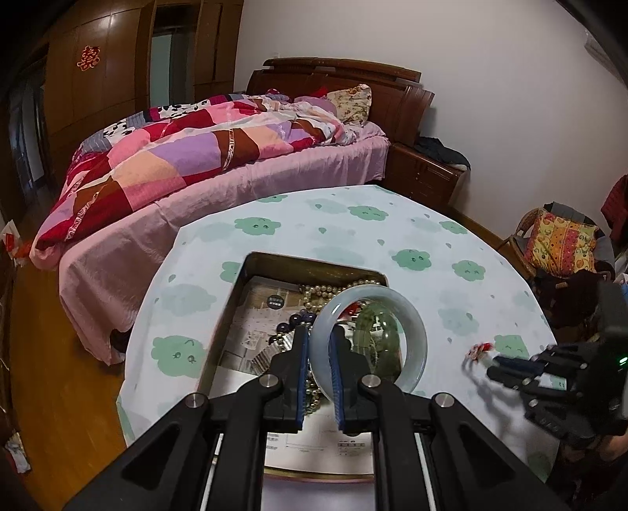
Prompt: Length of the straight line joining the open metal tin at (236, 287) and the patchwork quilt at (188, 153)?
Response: approx. 726 millimeters

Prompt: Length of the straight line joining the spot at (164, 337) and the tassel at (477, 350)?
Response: approx. 340 millimeters

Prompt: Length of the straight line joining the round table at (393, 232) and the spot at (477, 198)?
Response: approx. 1688 millimeters

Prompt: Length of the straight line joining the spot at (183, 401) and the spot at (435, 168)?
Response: approx. 1653 millimeters

